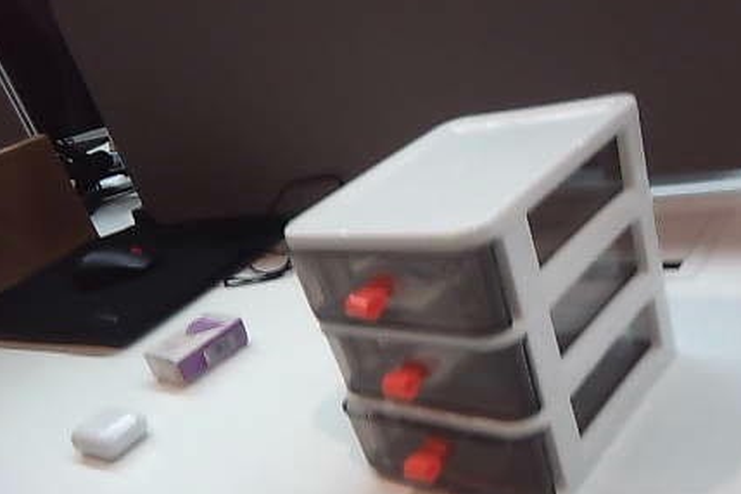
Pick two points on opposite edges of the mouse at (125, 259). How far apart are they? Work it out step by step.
Physical size: about 9.5 cm
Opposite edges: (76, 274), (154, 251)
Apparent size = sqrt((154 - 76)^2 + (274 - 251)^2) = 81 px
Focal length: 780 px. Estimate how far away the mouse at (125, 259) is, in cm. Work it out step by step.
Distance = focal length * physical size / apparent size = 780 * 9.5 / 81 = 91.5 cm
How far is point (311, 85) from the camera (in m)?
0.834
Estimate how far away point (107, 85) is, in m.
1.017
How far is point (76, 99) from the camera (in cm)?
140.9
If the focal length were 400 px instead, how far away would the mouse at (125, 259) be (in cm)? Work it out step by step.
Distance = focal length * physical size / apparent size = 400 * 9.5 / 81 = 46.9 cm
